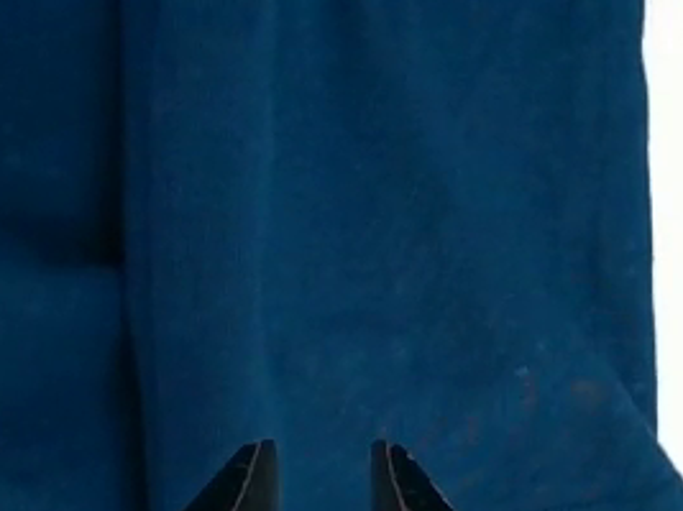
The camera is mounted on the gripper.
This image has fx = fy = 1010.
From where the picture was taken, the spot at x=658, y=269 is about 25 centimetres away.
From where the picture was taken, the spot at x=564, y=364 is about 23 centimetres away.
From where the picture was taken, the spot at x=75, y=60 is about 20 centimetres away.
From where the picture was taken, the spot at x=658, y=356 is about 26 centimetres away.
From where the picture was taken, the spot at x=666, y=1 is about 24 centimetres away.
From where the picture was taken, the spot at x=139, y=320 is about 20 centimetres away.
